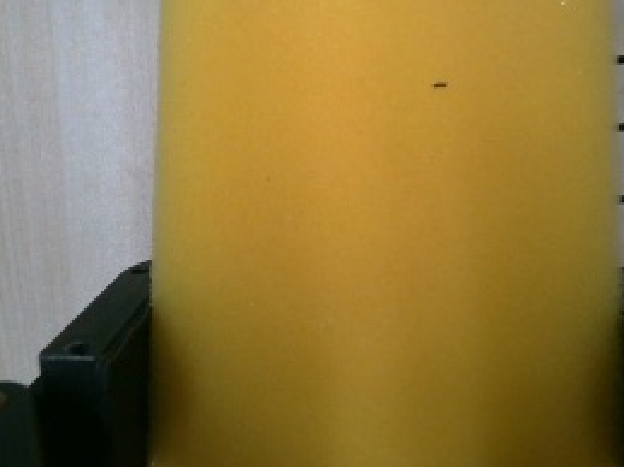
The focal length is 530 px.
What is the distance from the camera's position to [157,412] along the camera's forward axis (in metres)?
0.076

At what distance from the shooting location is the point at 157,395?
0.249 feet

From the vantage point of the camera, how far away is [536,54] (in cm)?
7.0

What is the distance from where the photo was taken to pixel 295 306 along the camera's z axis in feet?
0.227

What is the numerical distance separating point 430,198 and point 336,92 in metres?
0.019

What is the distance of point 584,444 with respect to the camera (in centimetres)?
7.0

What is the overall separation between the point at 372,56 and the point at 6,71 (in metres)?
0.147

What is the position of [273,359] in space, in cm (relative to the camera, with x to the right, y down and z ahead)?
(-0.5, 1.7, 6.9)

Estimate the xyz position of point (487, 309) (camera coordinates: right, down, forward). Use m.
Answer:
(0.023, 0.010, 0.068)

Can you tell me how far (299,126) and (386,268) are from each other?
0.86 inches

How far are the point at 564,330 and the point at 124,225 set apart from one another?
0.439 feet

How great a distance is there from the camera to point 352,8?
6.9 centimetres

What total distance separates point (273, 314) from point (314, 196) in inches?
0.65

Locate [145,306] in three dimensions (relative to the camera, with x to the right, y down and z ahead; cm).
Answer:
(-2.5, 1.1, 7.8)

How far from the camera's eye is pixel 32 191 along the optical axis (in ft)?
0.544

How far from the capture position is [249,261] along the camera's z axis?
70 mm

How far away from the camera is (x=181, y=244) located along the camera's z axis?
0.242 ft
